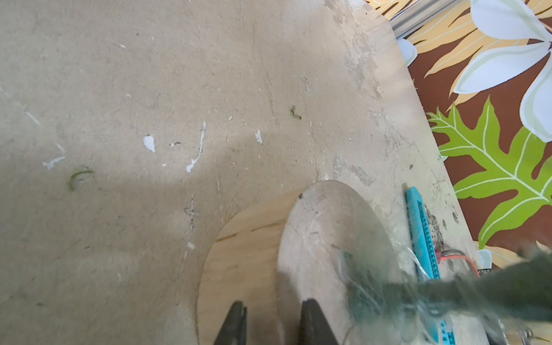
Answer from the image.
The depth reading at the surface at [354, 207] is 142 millimeters.
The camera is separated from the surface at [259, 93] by 200 millimeters.
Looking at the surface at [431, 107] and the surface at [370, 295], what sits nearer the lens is the surface at [370, 295].
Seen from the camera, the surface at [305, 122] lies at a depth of 230 millimeters.
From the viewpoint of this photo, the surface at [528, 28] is 451 millimeters away.
